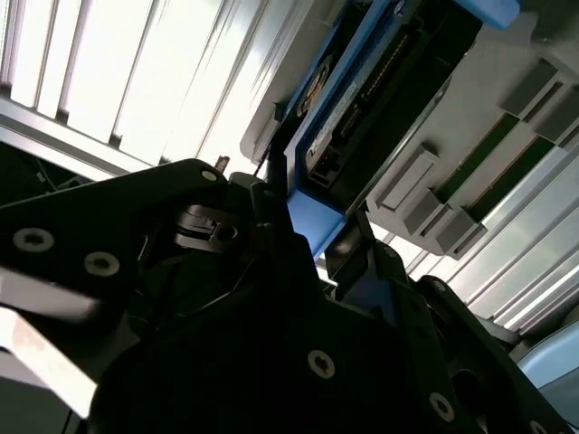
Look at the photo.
depth to pixel (206,153)	279 millimetres
distance from camera to pixel (422,372)	73 millimetres
camera depth of pixel (416,329)	85 millimetres
